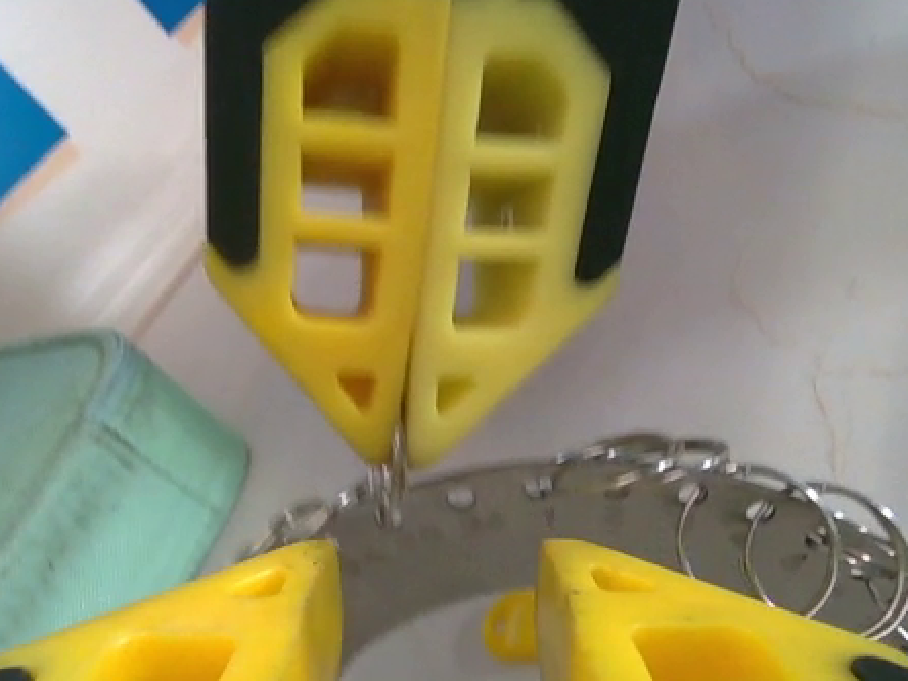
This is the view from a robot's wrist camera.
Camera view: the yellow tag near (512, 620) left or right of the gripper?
right
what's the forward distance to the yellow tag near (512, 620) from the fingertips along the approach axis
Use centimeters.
11.2 centimeters
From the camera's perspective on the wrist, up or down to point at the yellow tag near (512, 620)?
down
